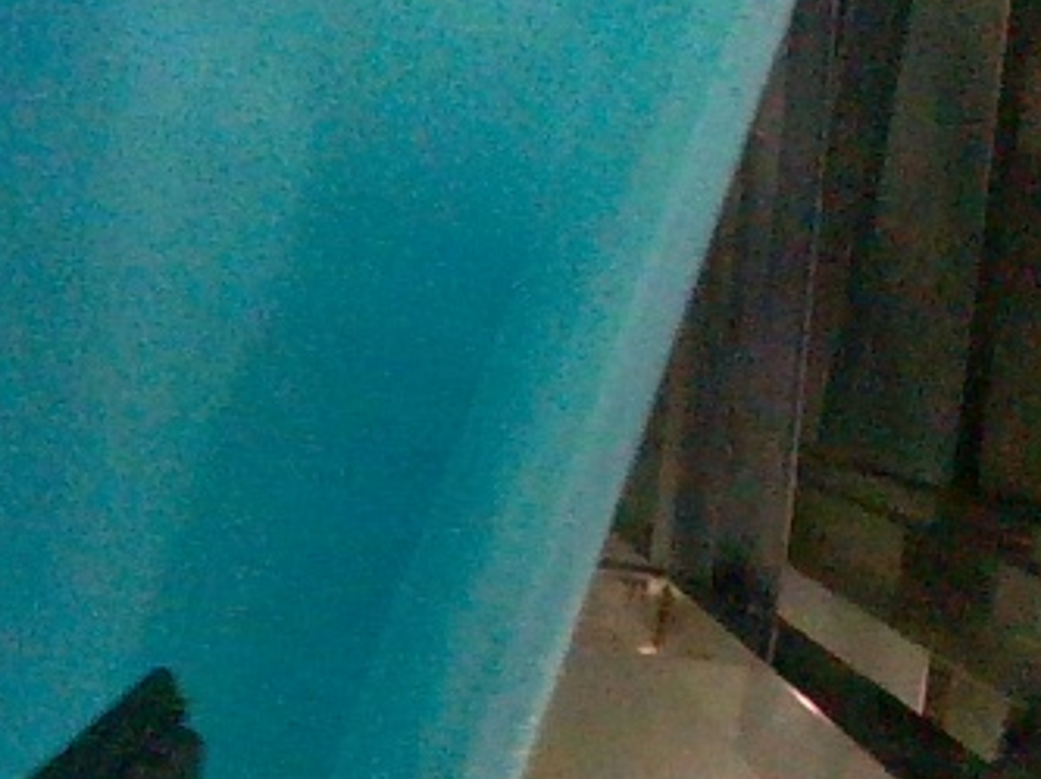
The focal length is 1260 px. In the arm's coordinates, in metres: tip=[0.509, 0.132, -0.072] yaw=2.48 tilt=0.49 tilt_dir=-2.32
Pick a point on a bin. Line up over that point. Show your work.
Bin: at (85, 123)
Spot straight below the gripper: (529, 570)
Error right in the picture: about -0.062 m
Error up in the picture: about 0.061 m
Picture right, in the arm's axes = (cos(yaw), sin(yaw)) = (cos(2.48), sin(2.48)) = (-0.789, 0.614)
Picture up, in the arm's axes = (-sin(yaw), cos(yaw)) = (-0.614, -0.789)
Move = error right * picture right + error up * picture up = -0.062 * (-0.789, 0.614) + 0.061 * (-0.614, -0.789) = (0.011, -0.086) m
Goal = tip + move = (0.509, 0.132) + (0.011, -0.086) = (0.520, 0.046) m
Length of the move = sqrt(0.011^2 + (-0.086)^2) = 0.087 m
Lined up before moving (within 0.02 m)? 0.087 >= 0.02, so no
